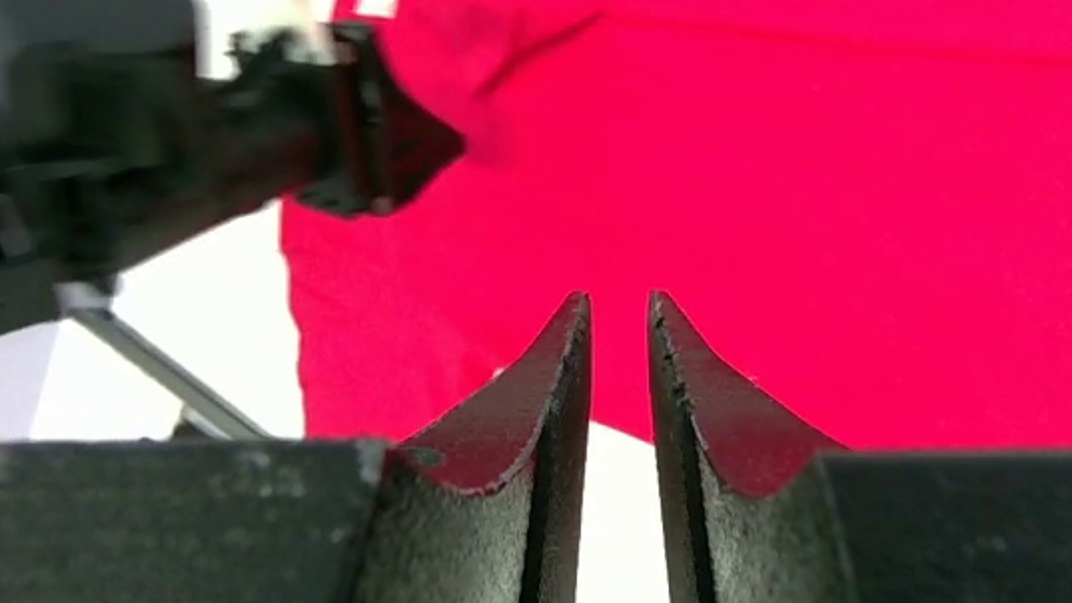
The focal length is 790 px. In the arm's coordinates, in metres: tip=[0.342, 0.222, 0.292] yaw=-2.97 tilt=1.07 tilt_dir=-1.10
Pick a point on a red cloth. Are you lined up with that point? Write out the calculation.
Red cloth: pixel (907, 106)
Going straight down, the gripper lands at: (895, 290)
Error right in the picture ≈ 0.010 m
Error up in the picture ≈ 0.093 m
Picture right, in the arm's axes = (cos(yaw), sin(yaw)) = (cos(-2.97), sin(-2.97)) = (-0.985, -0.171)
Picture up, in the arm's axes = (-sin(yaw), cos(yaw)) = (0.171, -0.985)
Move = error right × picture right + error up × picture up = 0.010 × (-0.985, -0.171) + 0.093 × (0.171, -0.985) = (0.006, -0.093) m
New position = tip + move = (0.342, 0.222) + (0.006, -0.093) = (0.348, 0.129) m
Distance to move = √(0.006² + (-0.093)²) = 0.093 m
Lined up (within 0.02 m)? 0.093 ≥ 0.02, so no
